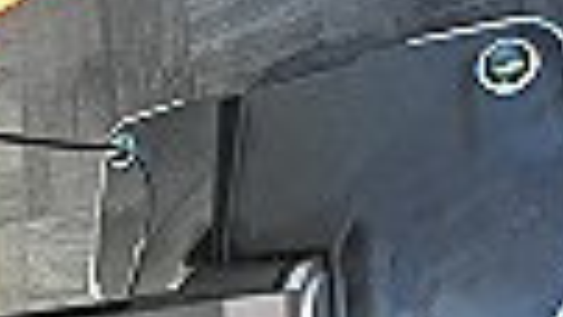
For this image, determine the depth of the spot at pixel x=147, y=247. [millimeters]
About 685 millimeters.
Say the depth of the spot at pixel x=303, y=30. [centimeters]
Somewhere near 95.5 centimeters.
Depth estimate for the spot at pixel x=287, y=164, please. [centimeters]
Depth: 64.2 centimeters.
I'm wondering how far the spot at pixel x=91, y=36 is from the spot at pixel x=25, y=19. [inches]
approx 12.6 inches
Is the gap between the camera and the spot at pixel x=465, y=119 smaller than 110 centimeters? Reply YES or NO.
YES
